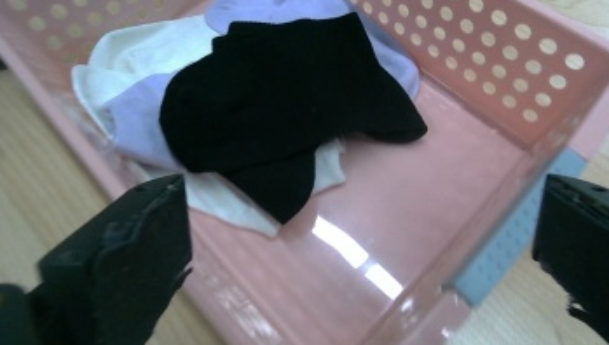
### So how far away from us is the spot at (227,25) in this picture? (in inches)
11.7 in.

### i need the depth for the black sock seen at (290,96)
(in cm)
23.6 cm.

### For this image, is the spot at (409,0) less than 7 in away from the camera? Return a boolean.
False

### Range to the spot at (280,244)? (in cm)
22.5 cm.

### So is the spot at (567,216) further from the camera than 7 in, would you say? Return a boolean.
False

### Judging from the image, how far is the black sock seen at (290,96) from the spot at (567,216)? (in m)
0.182 m.

